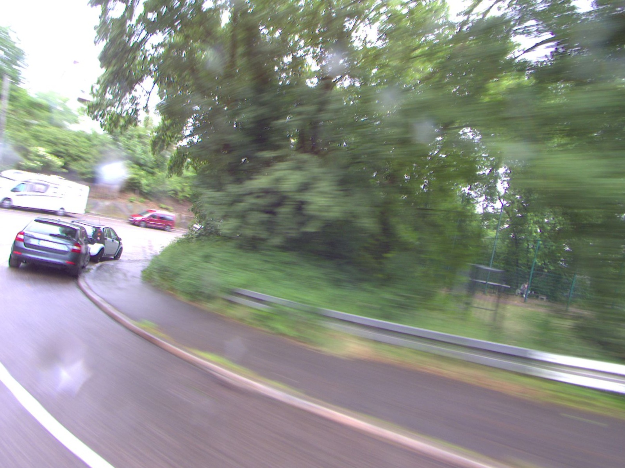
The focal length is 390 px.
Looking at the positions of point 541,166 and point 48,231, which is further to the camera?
point 48,231

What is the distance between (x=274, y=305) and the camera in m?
6.75

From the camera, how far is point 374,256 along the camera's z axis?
12.5 m

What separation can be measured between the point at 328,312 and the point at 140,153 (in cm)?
4235

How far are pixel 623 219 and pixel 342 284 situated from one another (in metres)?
5.10

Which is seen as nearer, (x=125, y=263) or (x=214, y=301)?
(x=214, y=301)

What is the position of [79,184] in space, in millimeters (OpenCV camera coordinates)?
(-19489, -3958, 31364)

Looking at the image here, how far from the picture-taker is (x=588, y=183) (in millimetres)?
4844

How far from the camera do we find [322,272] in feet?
28.7

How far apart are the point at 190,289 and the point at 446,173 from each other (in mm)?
6619

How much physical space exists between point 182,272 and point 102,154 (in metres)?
37.7

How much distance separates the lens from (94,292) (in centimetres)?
836

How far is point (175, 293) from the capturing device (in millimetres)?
9418

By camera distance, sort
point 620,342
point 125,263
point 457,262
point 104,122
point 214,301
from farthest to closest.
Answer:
point 125,263 → point 104,122 → point 457,262 → point 214,301 → point 620,342

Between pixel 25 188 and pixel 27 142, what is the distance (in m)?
9.54

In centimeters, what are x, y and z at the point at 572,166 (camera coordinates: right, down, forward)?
(326, -81, 505)

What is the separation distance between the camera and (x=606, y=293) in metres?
5.88

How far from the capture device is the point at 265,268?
8.45 metres

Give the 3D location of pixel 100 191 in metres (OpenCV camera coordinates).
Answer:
(-21.87, -4.20, 38.81)

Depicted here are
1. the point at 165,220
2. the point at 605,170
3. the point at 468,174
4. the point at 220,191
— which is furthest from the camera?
the point at 165,220

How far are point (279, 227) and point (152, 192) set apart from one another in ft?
131

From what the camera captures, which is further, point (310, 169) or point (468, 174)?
point (468, 174)

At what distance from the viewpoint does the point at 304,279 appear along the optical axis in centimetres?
818
